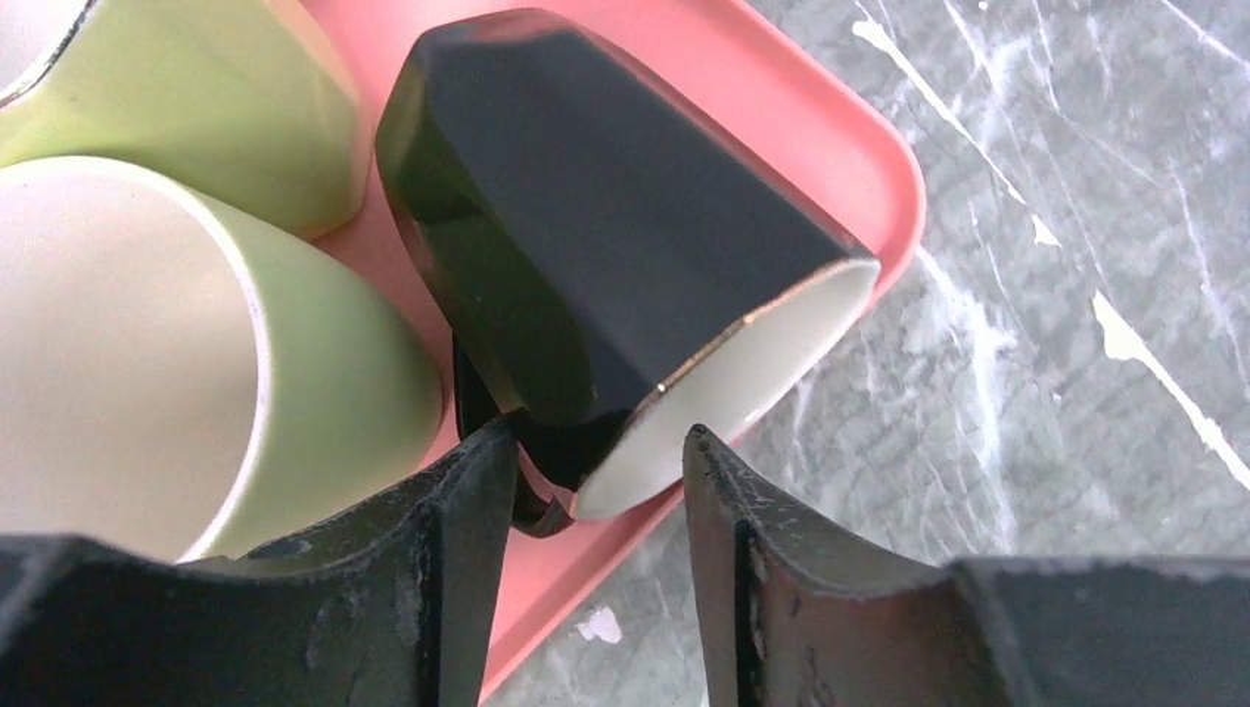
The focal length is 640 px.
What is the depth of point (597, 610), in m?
0.20
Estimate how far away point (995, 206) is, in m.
0.19
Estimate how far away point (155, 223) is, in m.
0.11
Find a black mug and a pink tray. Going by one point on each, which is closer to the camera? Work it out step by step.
Black mug: pixel (649, 283), depth ≈ 12.1 cm
Pink tray: pixel (709, 44), depth ≈ 20.5 cm
Depths: 12.1 < 20.5
Closer to the camera: black mug
